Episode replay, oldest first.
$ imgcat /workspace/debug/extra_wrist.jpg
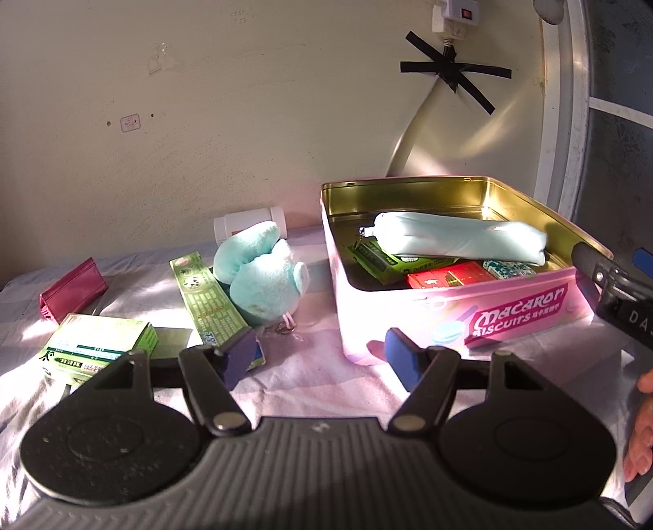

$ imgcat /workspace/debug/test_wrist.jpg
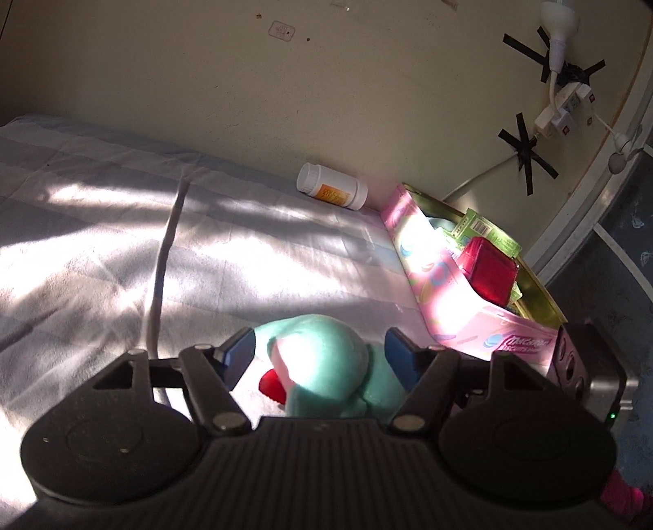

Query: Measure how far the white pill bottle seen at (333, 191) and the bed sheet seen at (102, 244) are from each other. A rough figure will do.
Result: 13 inches
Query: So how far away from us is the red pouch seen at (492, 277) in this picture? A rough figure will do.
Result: 15 inches
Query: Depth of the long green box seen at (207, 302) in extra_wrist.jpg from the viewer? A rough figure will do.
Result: 11 inches
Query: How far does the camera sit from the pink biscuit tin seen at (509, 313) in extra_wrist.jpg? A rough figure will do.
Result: 8 inches
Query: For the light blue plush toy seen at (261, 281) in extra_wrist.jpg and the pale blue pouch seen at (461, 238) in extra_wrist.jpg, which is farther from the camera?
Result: The pale blue pouch
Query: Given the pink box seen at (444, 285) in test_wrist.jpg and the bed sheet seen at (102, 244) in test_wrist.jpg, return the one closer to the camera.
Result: The bed sheet
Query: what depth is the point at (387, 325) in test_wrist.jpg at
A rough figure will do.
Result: 12 inches
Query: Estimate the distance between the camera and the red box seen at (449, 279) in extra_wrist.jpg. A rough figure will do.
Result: 11 inches
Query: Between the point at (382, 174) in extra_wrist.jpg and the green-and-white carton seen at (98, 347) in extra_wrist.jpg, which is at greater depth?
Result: The point at (382, 174) in extra_wrist.jpg
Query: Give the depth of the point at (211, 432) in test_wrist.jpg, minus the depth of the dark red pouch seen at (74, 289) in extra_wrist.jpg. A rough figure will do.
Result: -10 inches
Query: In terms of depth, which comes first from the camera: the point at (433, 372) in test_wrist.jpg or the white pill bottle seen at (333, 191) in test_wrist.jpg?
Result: The point at (433, 372) in test_wrist.jpg
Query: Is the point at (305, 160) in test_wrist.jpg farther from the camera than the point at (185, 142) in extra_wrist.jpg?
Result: Yes
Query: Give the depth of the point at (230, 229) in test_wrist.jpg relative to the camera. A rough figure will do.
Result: 12 inches
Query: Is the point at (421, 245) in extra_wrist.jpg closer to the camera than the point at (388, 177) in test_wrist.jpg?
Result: Yes
